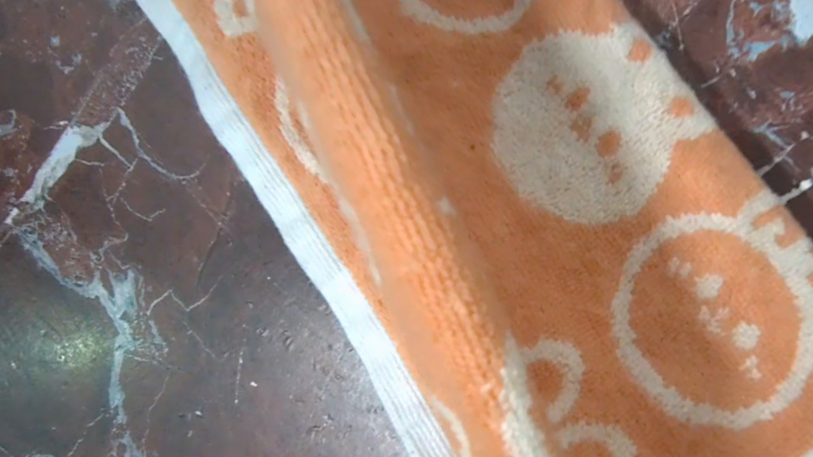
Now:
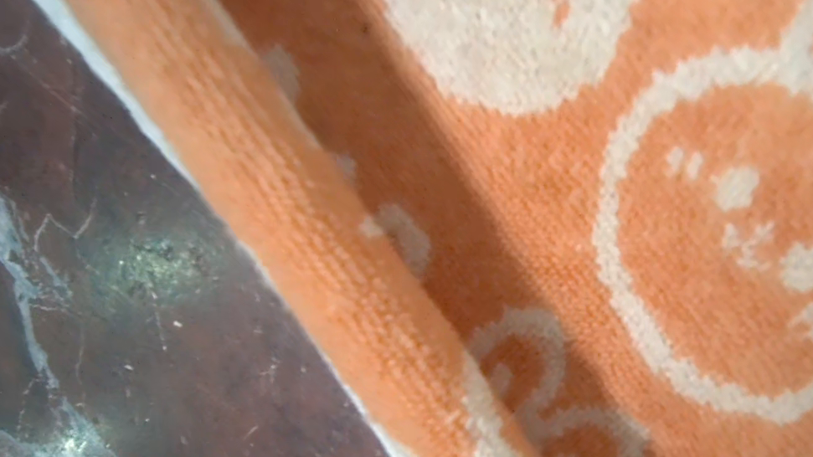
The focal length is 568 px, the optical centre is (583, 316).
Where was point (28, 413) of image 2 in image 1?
[86, 442]
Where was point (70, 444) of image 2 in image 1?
out of view
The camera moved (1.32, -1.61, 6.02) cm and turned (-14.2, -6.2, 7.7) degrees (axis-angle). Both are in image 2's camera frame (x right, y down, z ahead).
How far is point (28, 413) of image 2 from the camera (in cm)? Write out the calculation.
Match in image 1: (86, 442)
Lens distortion: small, but non-square pixels can throw off triangulation
Estimated depth ≈ 16.9 cm
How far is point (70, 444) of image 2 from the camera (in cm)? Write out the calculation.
Match in image 1: out of view, so can't triangulate
Estimated depth ≈ 16.6 cm
